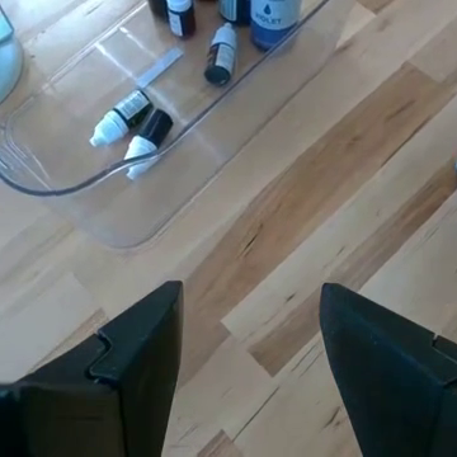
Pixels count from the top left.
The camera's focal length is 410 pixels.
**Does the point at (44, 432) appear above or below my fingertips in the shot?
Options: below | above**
below

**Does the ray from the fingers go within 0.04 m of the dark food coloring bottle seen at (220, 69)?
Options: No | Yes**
No

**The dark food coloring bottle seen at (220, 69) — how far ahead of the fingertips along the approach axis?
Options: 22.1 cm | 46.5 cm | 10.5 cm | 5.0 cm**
22.1 cm

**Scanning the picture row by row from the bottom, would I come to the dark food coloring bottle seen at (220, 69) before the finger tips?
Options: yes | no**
no

